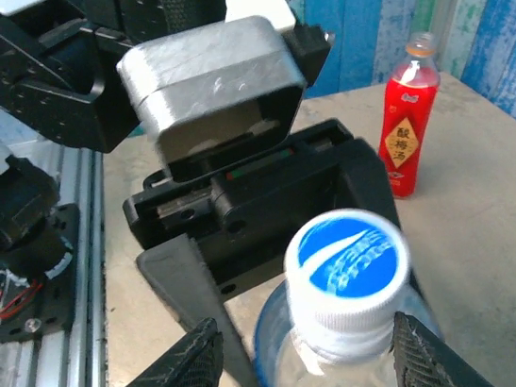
1. If both were the same real size, which would look smaller in the photo: the red bottle at (x=411, y=88) or the cap at (x=346, y=259)?
The red bottle
2. To make the cap at (x=346, y=259) as far from the camera as the red bottle at (x=411, y=88), which way would the cap at (x=346, y=259) need to move, toward the camera or away from the camera?
Away from the camera
3. If the robot kept only the left half of the image, would the red bottle at (x=411, y=88) still be visible?
No
